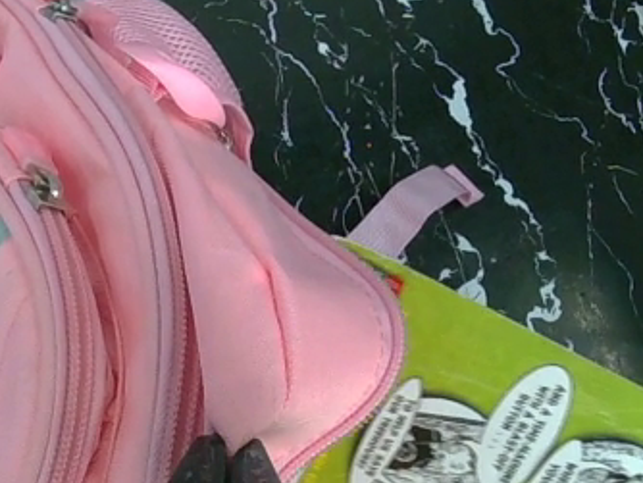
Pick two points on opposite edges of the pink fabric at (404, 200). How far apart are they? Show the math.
Physical size ~ 2.7 cm
Opposite edges: (394, 186), (422, 225)
Apparent size = sqrt((422 - 394)**2 + (225 - 186)**2) = 48 px
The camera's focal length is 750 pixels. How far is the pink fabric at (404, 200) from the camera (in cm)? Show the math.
Depth = focal length * physical size / apparent size = 750 * 2.7 / 48 = 42.2 cm
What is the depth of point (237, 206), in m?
0.161
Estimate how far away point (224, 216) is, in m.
0.161
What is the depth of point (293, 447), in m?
0.156
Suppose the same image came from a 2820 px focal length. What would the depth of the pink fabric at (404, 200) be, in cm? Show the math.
Depth = focal length * physical size / apparent size = 2820 * 2.7 / 48 = 158.6 cm
